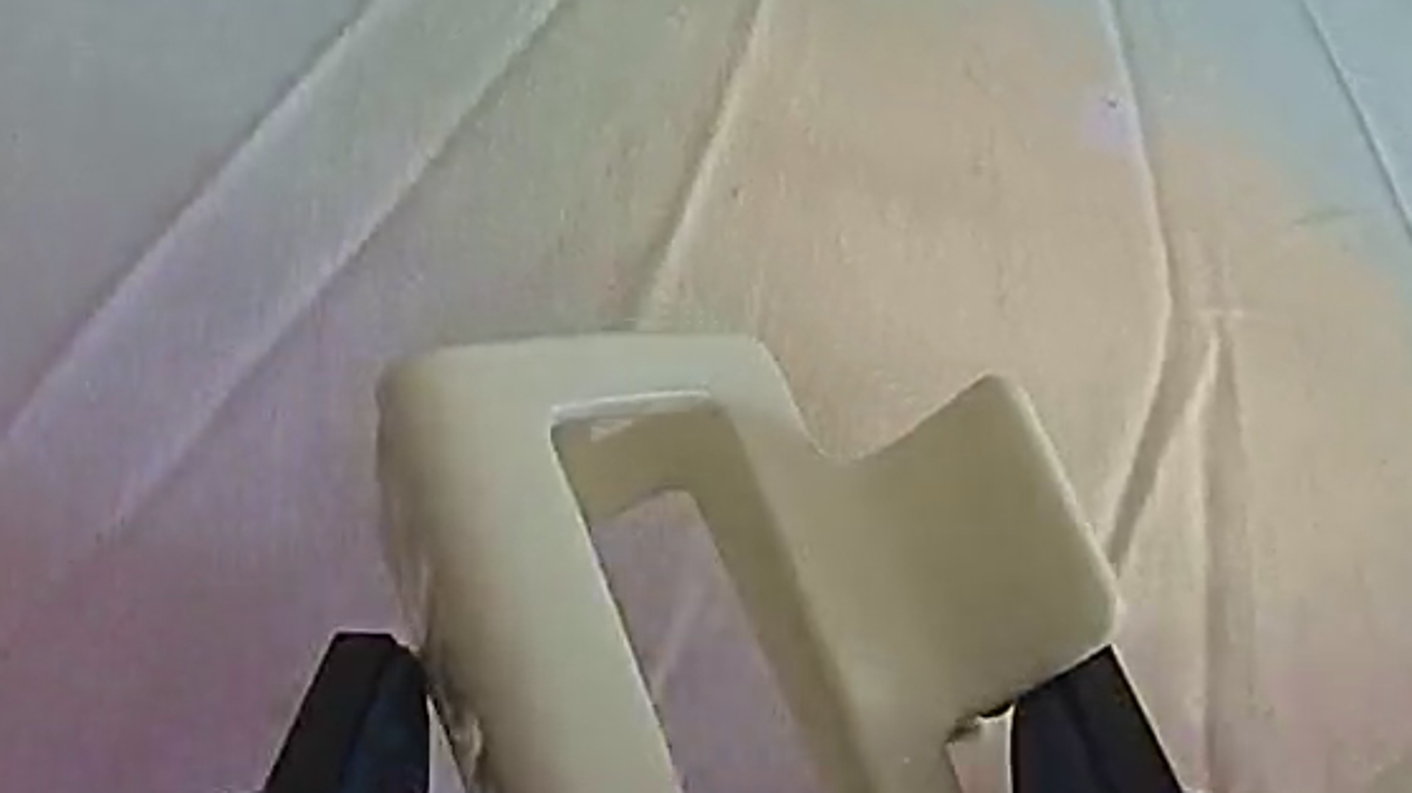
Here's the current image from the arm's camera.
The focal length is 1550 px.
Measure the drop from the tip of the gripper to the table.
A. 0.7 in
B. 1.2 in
B
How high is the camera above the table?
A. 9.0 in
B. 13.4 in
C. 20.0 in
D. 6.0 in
D
